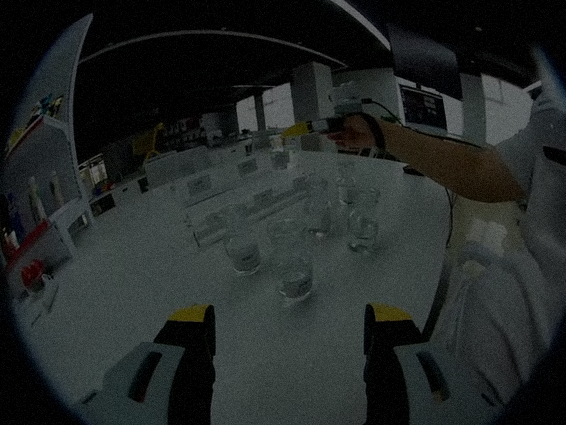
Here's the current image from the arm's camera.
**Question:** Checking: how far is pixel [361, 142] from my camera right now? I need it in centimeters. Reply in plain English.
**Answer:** That's 38.1cm.

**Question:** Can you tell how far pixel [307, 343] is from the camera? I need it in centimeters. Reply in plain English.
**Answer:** I'd estimate 15.1cm.

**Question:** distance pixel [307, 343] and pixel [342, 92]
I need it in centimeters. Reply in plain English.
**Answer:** Approximately 43.7cm.

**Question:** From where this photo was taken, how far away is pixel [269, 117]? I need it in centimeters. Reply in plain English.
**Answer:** Maybe 526.1cm.

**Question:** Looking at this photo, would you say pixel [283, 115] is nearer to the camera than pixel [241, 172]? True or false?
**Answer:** False

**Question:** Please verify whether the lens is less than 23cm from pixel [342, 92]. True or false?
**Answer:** False

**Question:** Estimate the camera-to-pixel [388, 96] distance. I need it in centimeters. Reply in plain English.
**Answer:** 338.6cm, roughly.

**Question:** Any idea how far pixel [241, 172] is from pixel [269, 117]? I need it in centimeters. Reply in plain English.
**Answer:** Straight line: 573.3cm.

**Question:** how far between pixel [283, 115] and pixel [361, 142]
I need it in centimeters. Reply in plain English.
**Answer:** 534.6cm

